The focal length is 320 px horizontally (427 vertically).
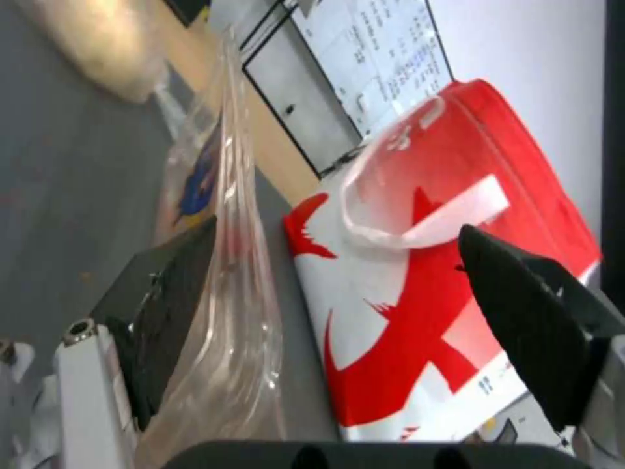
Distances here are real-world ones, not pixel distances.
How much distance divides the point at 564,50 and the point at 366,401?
3.647m

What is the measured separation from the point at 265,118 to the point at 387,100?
8.720ft

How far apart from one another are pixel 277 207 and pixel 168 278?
40.6cm

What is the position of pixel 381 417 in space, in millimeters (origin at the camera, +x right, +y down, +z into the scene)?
(67, 133, 304)

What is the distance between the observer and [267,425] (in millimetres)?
238

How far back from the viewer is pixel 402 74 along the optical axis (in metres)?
2.943

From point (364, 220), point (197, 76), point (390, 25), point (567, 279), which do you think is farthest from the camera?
point (390, 25)

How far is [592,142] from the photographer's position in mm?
3057

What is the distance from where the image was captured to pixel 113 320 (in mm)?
76

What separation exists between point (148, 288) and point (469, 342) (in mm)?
275

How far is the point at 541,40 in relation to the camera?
9.083 feet

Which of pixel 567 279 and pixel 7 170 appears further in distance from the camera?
pixel 7 170

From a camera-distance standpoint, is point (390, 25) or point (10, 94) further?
point (390, 25)

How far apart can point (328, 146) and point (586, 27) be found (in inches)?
95.66

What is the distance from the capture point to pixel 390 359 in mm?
303

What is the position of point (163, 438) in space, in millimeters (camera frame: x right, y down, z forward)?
(-81, 83, 169)

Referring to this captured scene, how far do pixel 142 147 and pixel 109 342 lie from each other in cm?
23.1

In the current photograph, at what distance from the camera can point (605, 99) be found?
9.694 ft

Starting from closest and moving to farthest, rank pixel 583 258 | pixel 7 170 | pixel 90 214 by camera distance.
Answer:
1. pixel 7 170
2. pixel 90 214
3. pixel 583 258

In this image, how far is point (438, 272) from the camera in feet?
0.931

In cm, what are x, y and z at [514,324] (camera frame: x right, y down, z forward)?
(6.1, 2.0, 9.4)

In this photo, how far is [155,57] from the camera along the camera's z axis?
0.275m
